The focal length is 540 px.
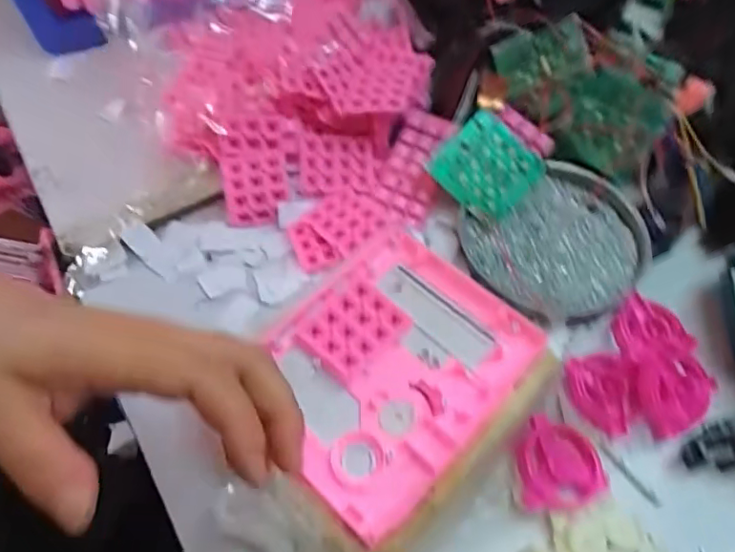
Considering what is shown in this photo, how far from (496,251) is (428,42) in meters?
0.214

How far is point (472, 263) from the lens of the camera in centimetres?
40.8

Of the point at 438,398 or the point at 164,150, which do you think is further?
the point at 164,150

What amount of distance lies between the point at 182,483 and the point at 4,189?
26.50 inches

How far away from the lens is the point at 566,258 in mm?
403

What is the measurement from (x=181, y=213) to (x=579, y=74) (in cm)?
34.1

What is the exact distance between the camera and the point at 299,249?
1.380ft

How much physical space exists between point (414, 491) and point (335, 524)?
0.046m

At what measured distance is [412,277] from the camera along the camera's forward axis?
0.371m

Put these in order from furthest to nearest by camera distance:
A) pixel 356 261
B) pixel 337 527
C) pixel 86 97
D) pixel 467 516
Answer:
1. pixel 86 97
2. pixel 356 261
3. pixel 467 516
4. pixel 337 527

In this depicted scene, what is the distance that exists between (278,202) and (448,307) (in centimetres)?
16.2

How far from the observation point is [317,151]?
0.449 m

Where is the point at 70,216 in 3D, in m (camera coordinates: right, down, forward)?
(-0.236, -0.047, 0.432)

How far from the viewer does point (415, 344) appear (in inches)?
13.86

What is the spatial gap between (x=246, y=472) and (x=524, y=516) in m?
0.189

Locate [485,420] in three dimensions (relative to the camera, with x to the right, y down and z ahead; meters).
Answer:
(0.069, 0.085, 0.318)

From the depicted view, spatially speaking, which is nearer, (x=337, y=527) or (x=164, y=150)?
(x=337, y=527)

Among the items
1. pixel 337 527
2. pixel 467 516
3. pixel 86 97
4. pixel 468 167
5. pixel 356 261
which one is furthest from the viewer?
pixel 86 97

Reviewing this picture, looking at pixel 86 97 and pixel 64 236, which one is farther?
pixel 86 97

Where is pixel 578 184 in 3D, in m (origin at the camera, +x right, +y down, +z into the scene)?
(0.169, -0.073, 0.434)

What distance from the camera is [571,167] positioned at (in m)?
0.434

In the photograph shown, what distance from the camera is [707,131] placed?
0.430 meters

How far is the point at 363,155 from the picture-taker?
0.450 metres
